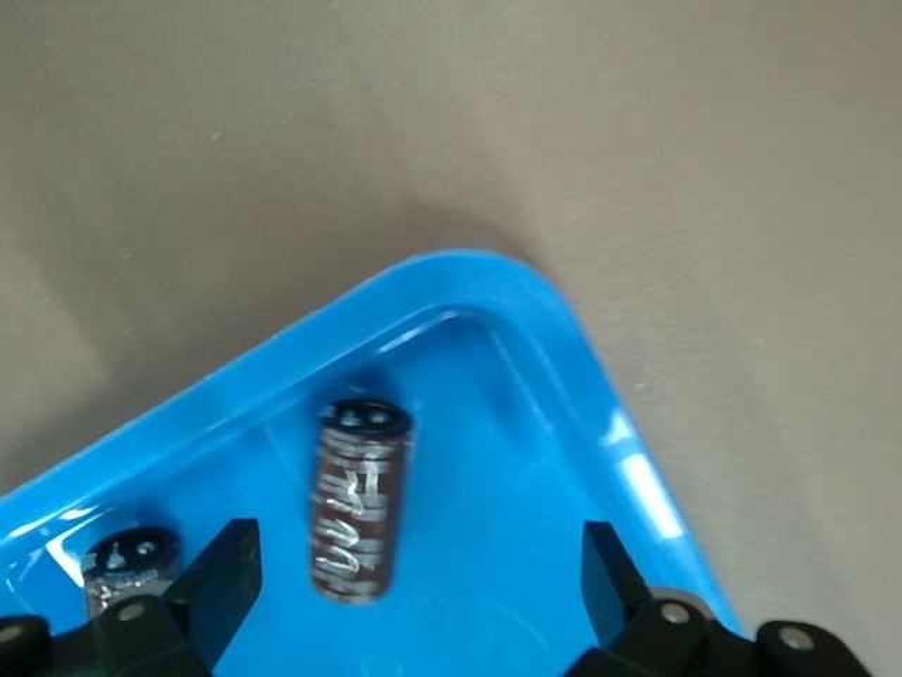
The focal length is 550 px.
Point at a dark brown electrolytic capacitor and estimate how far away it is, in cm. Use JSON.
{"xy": [361, 452], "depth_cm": 16.0}
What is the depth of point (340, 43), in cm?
15.8
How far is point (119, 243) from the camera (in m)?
0.177
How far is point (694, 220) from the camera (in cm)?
16.9
